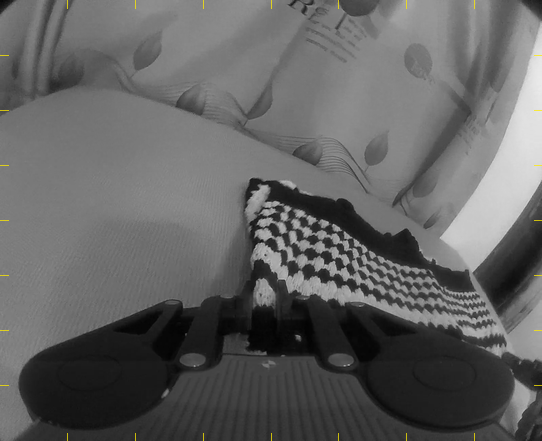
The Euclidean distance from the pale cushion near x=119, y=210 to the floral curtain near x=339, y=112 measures 409mm.
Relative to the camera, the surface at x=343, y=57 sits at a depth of 340mm.
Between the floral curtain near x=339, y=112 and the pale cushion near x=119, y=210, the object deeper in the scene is the floral curtain.
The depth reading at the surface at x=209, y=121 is 428mm.
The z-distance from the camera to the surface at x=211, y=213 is 238mm.
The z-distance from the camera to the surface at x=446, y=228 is 648mm.
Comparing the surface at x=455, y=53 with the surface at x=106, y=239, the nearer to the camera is the surface at x=106, y=239.
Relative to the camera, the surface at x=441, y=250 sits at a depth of 573mm.
